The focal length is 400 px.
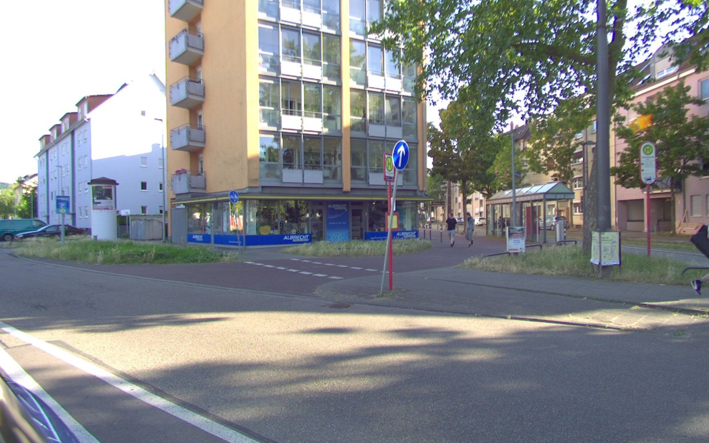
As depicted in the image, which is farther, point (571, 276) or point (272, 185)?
point (272, 185)

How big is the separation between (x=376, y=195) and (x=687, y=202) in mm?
24948

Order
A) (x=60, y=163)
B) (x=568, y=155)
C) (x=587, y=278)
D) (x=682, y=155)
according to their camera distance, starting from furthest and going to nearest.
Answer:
(x=60, y=163), (x=568, y=155), (x=682, y=155), (x=587, y=278)

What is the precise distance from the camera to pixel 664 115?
88.5 feet

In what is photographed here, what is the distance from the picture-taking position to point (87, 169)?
44007 mm

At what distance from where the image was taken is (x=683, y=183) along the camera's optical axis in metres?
30.4

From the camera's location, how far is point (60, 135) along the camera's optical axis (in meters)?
57.0

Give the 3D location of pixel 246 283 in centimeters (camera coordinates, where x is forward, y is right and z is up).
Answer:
(1055, -283, -158)

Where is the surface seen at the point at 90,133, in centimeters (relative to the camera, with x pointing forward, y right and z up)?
(4287, -2813, 907)

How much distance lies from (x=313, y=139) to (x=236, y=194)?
596 cm

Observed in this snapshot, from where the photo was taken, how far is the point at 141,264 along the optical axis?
49.7ft

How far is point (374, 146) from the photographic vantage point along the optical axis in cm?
2454

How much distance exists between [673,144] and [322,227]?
25908 millimetres

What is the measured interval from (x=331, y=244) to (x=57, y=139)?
56818 mm

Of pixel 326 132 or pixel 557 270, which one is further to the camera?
pixel 326 132

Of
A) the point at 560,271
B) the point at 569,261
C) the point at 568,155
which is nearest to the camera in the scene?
the point at 560,271

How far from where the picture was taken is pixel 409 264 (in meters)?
14.3

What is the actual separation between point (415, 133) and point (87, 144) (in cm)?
3849

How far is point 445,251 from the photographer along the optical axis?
18378 millimetres

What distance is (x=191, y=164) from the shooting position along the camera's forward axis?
26224 mm

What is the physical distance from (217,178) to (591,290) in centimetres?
2011

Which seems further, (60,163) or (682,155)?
(60,163)

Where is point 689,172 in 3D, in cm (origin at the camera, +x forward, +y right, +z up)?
(2712, 2304, 327)
